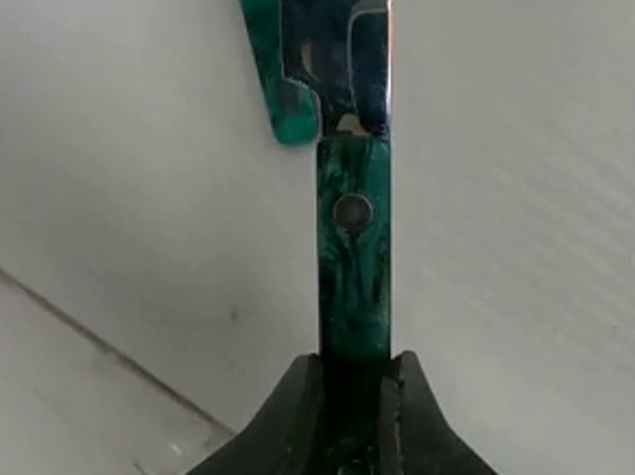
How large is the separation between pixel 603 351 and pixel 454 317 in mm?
38

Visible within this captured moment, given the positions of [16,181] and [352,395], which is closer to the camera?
[352,395]

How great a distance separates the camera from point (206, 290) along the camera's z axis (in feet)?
0.744

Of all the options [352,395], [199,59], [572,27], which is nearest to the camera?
[352,395]

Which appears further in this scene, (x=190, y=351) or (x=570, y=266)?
(x=190, y=351)

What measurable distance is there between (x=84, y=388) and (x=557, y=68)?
14.4cm

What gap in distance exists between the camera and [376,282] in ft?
0.441

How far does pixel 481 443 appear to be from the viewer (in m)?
0.217

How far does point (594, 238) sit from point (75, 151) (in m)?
0.133

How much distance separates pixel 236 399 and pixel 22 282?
65mm

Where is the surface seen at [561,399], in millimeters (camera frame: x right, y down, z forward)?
(61, 41, 211)

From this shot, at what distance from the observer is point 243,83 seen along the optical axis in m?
0.217

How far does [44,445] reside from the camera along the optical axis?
23.2 cm

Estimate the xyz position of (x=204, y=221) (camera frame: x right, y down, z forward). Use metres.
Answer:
(-0.029, -0.004, 0.224)

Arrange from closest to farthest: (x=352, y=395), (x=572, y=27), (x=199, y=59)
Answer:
(x=352, y=395) < (x=572, y=27) < (x=199, y=59)

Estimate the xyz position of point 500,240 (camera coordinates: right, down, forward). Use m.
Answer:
(0.045, 0.001, 0.209)

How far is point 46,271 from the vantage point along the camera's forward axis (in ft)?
0.772

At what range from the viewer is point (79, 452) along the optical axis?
23.0 cm

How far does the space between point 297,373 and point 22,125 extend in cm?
13.3

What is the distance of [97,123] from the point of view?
0.743 feet

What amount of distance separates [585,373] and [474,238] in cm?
4.4

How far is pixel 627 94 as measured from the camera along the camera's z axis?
7.76 inches

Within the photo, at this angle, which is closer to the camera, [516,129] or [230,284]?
[516,129]
